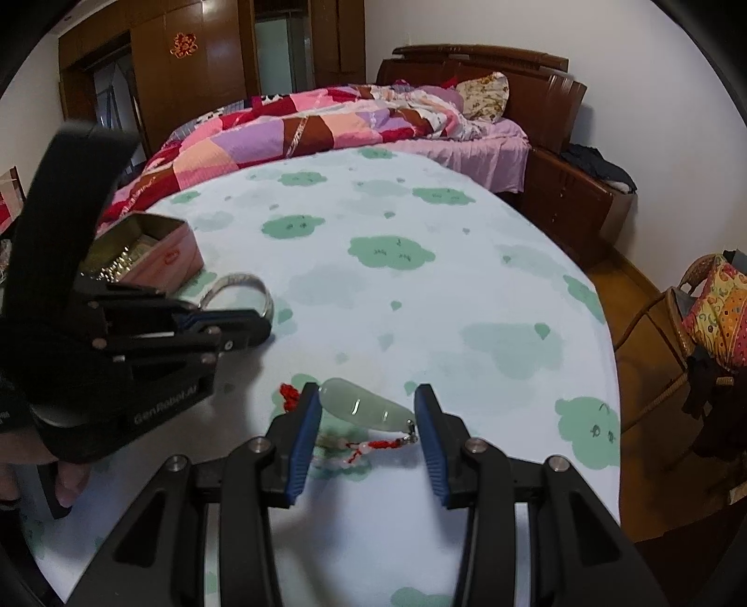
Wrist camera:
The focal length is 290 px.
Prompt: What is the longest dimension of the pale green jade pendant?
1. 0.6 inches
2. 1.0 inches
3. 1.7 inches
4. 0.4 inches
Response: 3. 1.7 inches

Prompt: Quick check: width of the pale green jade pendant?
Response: 0.6 inches

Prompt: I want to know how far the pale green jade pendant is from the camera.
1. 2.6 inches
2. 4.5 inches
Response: 2. 4.5 inches

